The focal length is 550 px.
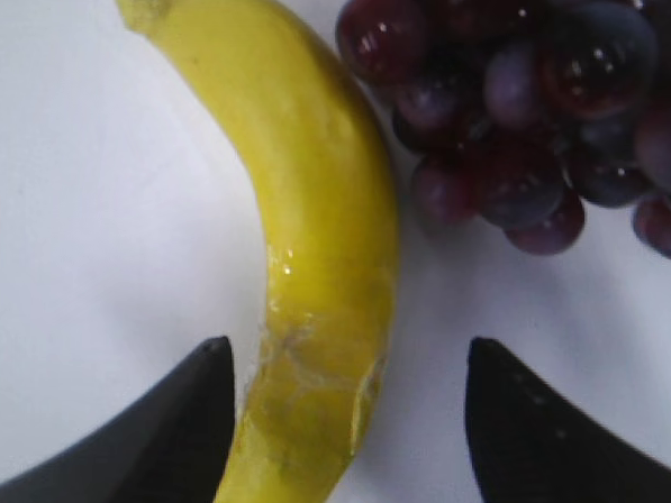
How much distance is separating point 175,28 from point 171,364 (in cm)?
9.6

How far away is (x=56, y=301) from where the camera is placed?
0.163m

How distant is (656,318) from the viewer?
0.535 feet

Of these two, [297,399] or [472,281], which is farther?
[472,281]

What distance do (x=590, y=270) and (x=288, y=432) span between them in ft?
0.317

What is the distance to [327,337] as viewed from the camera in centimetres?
12.6

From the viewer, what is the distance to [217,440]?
0.107 metres

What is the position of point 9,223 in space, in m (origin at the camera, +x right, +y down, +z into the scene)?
(-0.091, -0.008, 0.157)

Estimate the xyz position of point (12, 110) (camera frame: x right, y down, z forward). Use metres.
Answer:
(-0.086, -0.038, 0.148)

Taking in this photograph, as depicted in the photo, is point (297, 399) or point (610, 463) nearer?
point (610, 463)

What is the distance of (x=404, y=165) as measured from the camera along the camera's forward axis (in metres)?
0.149

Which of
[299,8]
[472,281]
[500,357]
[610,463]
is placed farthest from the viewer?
[472,281]

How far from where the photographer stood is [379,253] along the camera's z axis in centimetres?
12.8

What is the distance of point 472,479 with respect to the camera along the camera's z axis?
17.9 centimetres

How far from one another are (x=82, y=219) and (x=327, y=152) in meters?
0.079

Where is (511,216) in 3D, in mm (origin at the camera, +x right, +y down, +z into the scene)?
(32, -7, 101)

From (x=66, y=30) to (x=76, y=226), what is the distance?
0.170 ft

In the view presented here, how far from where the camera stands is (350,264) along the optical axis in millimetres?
124

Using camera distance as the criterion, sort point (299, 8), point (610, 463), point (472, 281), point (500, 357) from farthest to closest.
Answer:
point (472, 281), point (299, 8), point (500, 357), point (610, 463)

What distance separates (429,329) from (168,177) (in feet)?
0.285

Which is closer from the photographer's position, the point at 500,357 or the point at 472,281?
the point at 500,357

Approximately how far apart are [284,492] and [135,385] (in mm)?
66

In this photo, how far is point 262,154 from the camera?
123 mm
